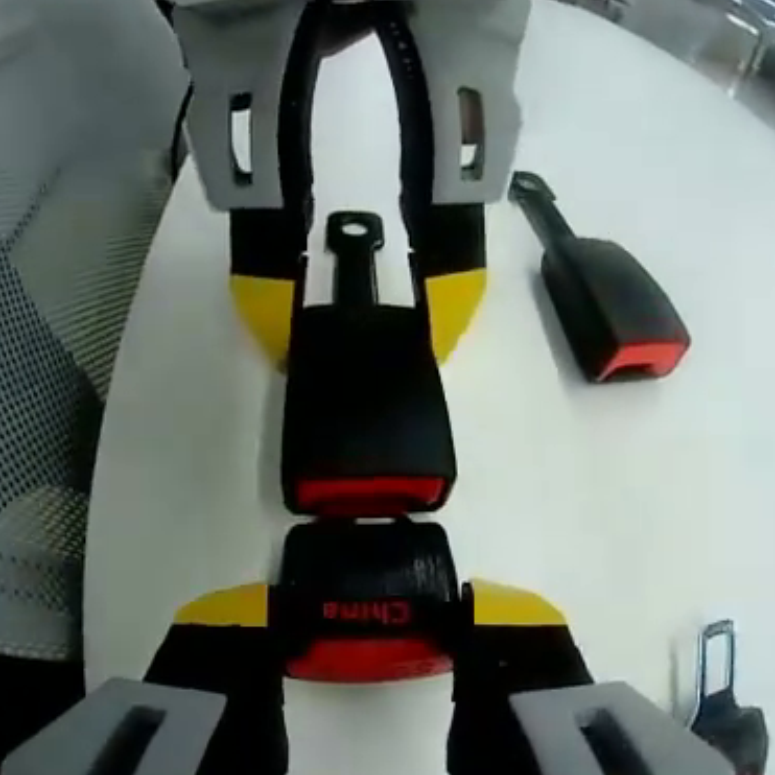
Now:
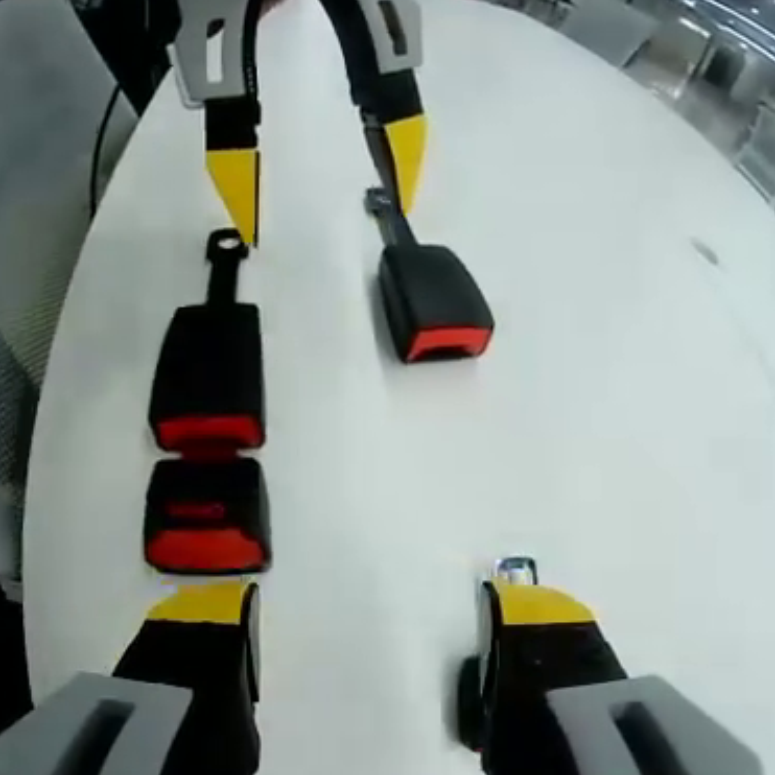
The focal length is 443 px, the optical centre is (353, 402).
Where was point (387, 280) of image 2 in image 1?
[563, 283]
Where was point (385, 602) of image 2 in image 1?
hidden
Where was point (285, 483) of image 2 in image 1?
[465, 547]
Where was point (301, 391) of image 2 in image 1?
[476, 418]
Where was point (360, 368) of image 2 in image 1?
[541, 388]
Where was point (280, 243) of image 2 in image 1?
hidden
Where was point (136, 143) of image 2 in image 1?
hidden
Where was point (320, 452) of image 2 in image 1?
[507, 502]
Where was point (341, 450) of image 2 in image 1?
[532, 499]
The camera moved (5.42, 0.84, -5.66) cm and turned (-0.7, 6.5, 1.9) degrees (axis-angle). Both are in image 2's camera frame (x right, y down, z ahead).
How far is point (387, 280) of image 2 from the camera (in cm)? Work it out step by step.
Match in image 1: (563, 283)
Lens distortion: too large to triangulate
Estimated depth ≈ 24.9 cm
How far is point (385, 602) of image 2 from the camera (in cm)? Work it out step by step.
Match in image 1: hidden, so can't triangulate
Estimated depth ≈ 17.8 cm
